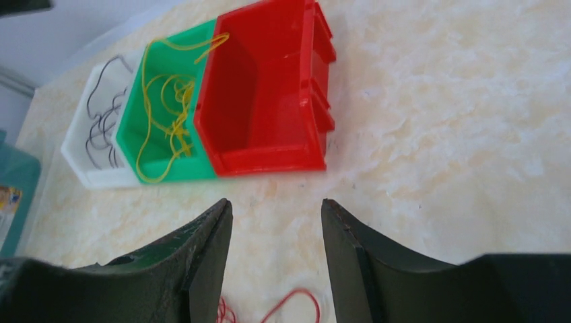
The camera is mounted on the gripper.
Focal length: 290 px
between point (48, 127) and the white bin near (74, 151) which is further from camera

point (48, 127)

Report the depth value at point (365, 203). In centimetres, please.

26.0

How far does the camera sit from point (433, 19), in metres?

0.293

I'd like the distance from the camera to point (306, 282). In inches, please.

10.2

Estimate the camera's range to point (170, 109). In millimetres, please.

384

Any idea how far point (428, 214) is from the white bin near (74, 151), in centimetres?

44.2

